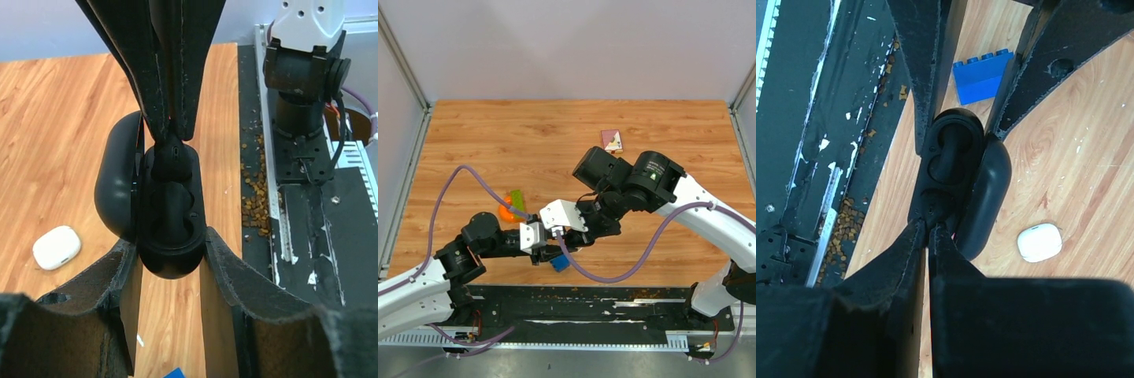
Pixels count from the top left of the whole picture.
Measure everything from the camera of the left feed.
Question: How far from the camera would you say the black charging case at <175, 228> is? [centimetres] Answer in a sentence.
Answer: The estimated depth of the black charging case at <175, 228> from the camera is 11.6 cm.

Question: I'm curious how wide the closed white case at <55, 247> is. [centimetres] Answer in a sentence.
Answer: For the closed white case at <55, 247>, the width is 5.4 cm.

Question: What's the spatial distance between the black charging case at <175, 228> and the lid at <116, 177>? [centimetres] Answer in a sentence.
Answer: The lid at <116, 177> lies at a distance from the black charging case at <175, 228> of about 2.6 cm.

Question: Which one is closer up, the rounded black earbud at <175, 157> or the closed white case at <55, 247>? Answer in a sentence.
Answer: Between the rounded black earbud at <175, 157> and the closed white case at <55, 247>, the one that comes first in depth is the rounded black earbud.

